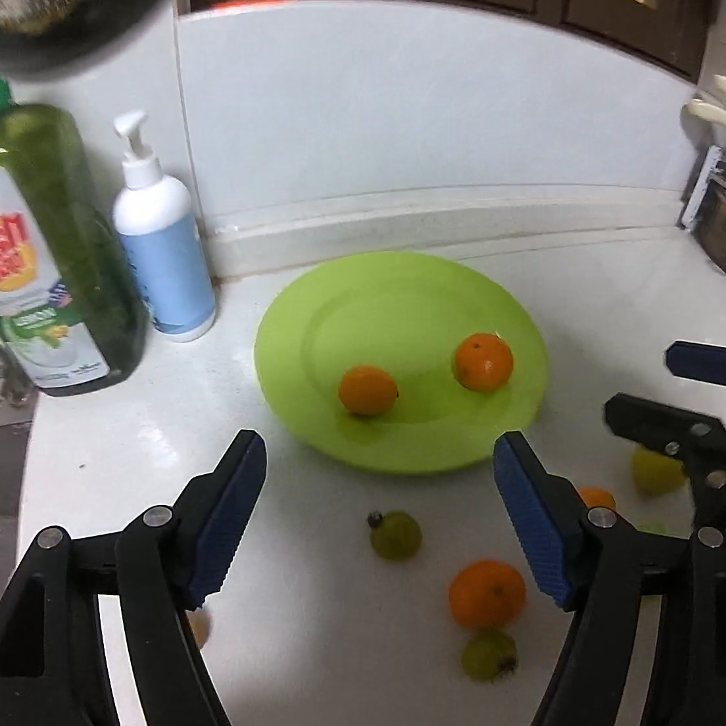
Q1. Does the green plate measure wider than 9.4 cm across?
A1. Yes.

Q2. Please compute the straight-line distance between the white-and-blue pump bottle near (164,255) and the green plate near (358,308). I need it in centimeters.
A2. 16.5

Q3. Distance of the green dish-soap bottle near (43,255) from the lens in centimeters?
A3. 18.1

